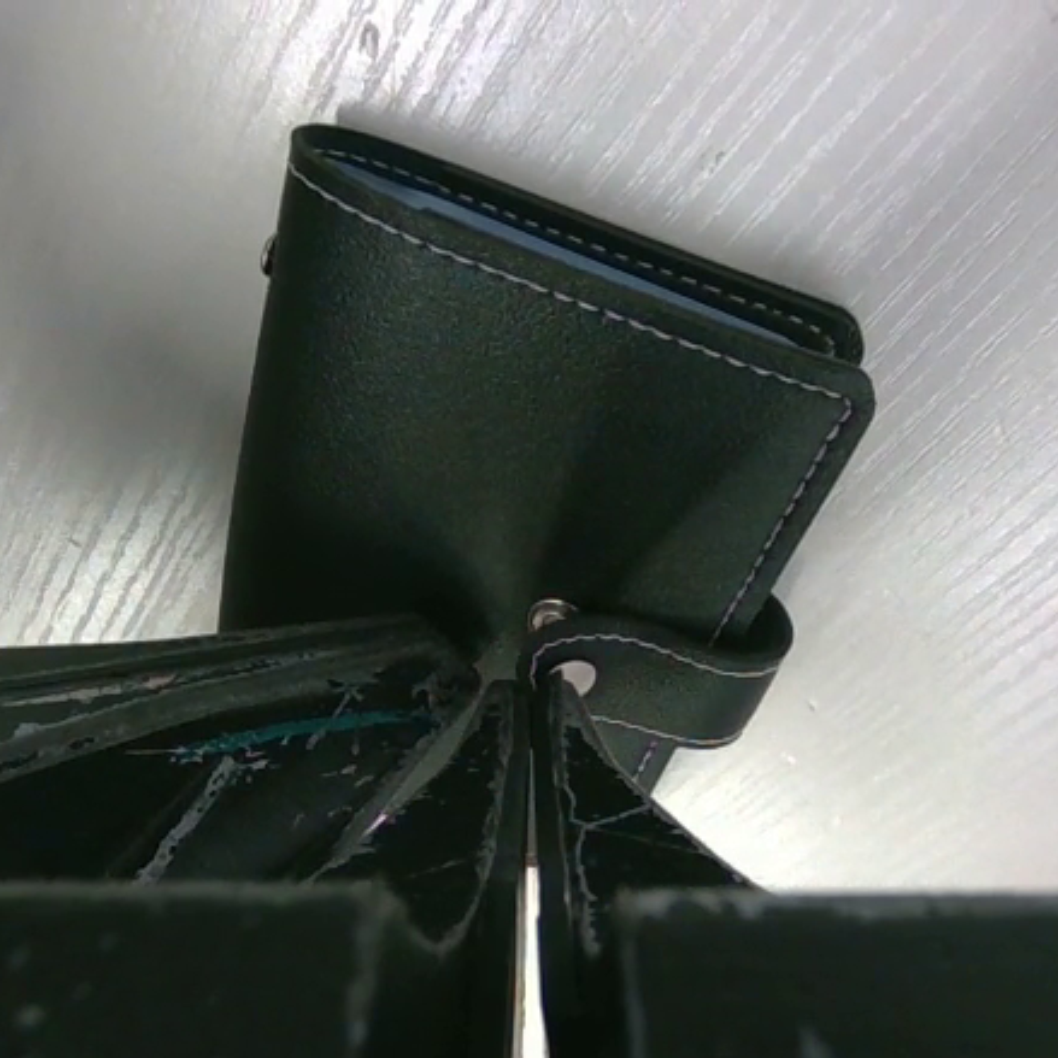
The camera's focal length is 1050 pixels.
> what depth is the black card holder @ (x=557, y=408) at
13.0 cm from the camera.
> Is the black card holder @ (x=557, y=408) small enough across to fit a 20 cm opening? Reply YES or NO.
YES
